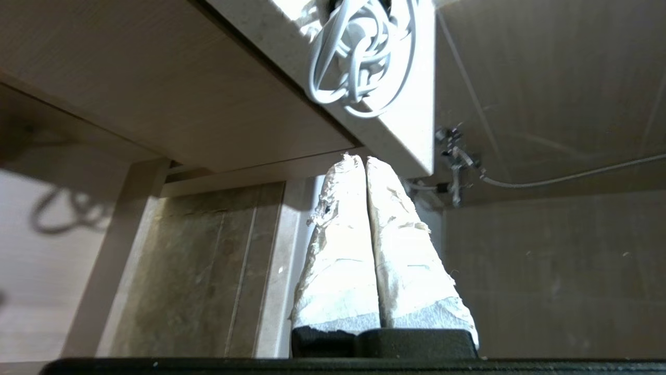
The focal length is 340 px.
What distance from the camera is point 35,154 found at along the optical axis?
0.555m

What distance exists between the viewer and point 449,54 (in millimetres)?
591

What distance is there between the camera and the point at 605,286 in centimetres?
95.7

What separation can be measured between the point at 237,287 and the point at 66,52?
0.389 metres

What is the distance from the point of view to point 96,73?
334mm

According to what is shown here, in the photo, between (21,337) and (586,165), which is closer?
(21,337)

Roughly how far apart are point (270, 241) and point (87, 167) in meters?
0.375

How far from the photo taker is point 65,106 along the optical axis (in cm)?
44.1

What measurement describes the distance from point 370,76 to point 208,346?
1.669ft

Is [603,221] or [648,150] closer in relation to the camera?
[648,150]

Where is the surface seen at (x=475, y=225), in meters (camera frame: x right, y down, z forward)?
(0.514, 0.138, 1.222)

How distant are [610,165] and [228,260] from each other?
3.088ft

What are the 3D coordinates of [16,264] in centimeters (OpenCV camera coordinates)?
(-49.6, 12.1, 52.1)

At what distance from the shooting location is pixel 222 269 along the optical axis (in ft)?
1.934

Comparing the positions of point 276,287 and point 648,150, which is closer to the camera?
point 276,287

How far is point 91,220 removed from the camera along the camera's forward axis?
609 millimetres

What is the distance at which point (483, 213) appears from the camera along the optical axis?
1.222 meters
